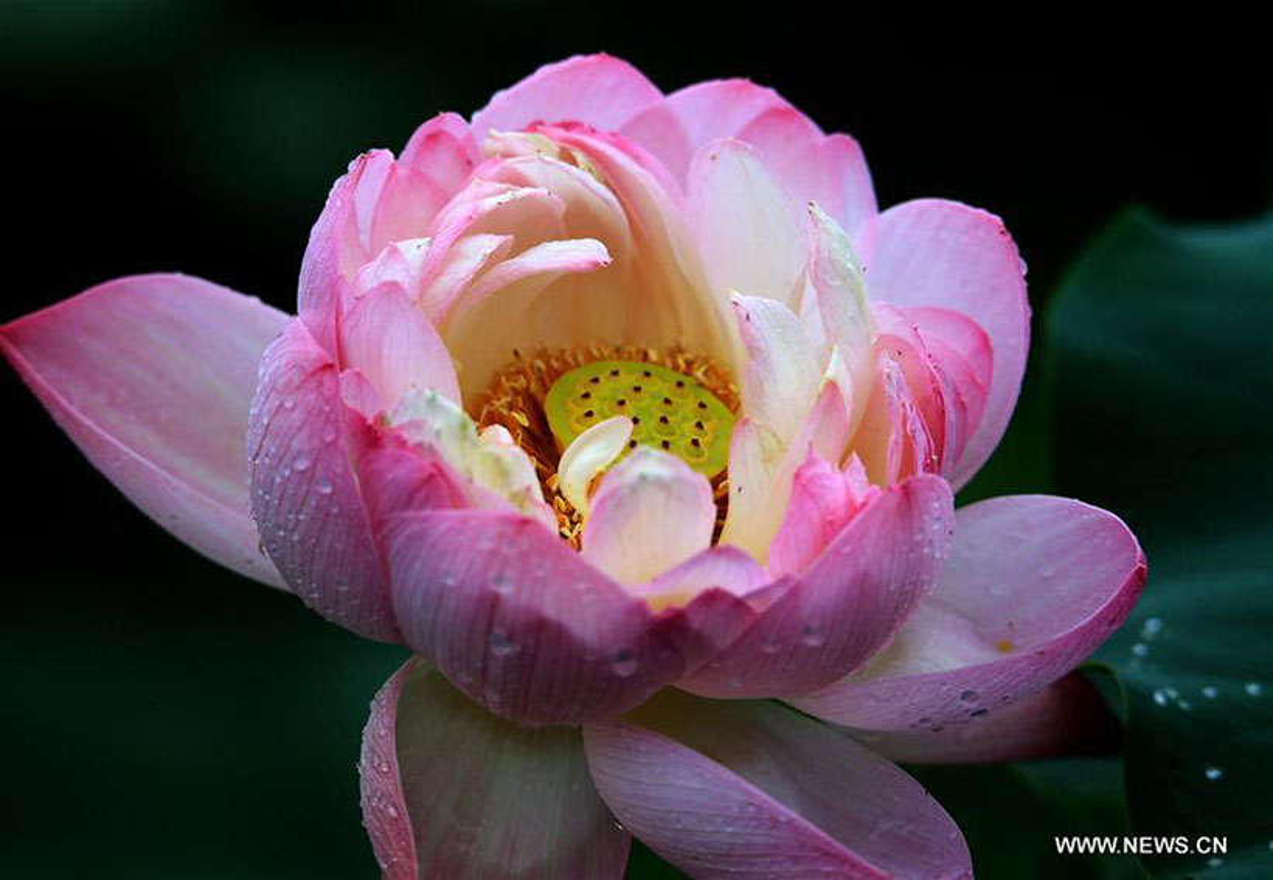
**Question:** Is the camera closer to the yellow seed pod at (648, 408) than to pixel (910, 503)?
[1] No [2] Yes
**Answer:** [1] No

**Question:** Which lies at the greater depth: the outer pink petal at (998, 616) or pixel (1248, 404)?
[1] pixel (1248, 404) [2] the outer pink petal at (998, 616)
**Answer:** [1] pixel (1248, 404)

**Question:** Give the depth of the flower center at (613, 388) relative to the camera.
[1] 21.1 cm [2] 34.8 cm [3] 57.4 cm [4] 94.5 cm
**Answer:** [2] 34.8 cm

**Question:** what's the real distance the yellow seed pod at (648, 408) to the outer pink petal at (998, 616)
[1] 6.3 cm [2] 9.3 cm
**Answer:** [1] 6.3 cm

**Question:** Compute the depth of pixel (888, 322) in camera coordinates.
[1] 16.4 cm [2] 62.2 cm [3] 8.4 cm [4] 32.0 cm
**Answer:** [4] 32.0 cm

